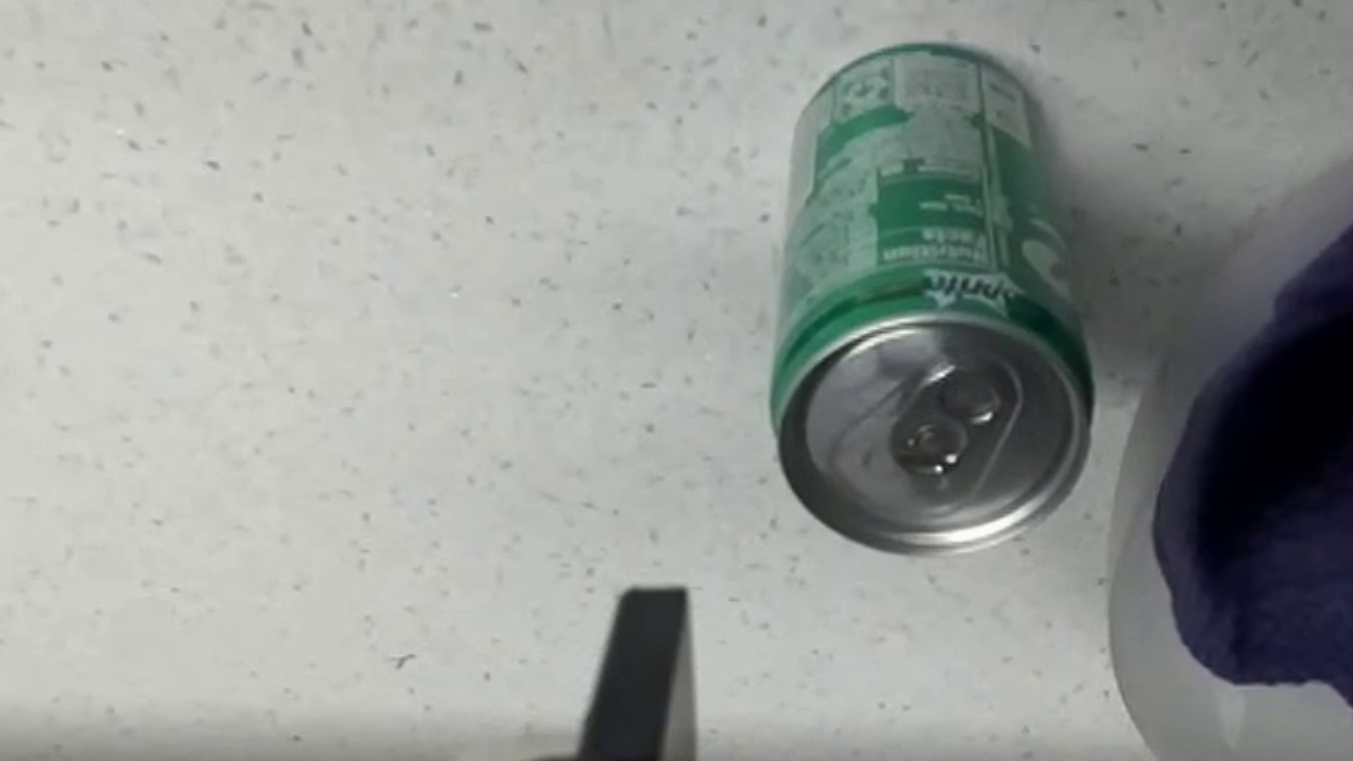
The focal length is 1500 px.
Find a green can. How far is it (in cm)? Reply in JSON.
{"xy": [932, 367], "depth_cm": 24.7}
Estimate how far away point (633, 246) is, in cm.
35.1
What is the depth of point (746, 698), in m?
0.449
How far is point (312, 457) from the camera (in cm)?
39.7
